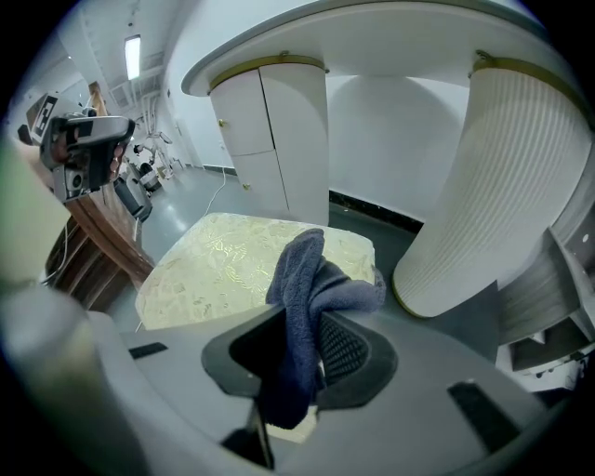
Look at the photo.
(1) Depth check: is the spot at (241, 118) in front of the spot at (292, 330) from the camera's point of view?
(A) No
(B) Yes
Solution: (A)
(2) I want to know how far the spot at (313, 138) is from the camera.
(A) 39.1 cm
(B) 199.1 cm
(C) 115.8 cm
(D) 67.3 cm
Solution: (A)
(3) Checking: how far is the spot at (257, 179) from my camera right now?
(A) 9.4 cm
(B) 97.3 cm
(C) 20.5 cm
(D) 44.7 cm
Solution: (D)
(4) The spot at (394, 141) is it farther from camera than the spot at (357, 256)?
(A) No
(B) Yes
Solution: (B)
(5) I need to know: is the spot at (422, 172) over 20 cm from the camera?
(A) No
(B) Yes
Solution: (B)
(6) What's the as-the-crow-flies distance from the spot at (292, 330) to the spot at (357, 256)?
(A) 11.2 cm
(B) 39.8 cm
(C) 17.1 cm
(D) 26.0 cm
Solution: (A)
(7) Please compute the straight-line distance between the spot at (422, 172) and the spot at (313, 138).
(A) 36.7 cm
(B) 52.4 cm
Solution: (B)
